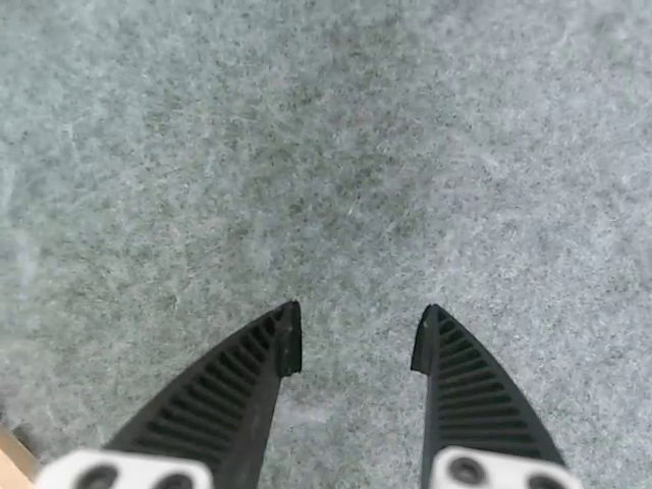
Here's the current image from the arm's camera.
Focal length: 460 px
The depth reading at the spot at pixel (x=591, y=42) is 18.3 centimetres.
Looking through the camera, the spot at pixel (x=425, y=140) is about 18.3 centimetres away.
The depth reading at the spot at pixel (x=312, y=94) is 18.1 centimetres.
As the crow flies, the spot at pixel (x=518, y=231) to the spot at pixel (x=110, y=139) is 16.4 centimetres.
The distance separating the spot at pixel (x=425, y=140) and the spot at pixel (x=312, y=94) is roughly 4.8 centimetres.
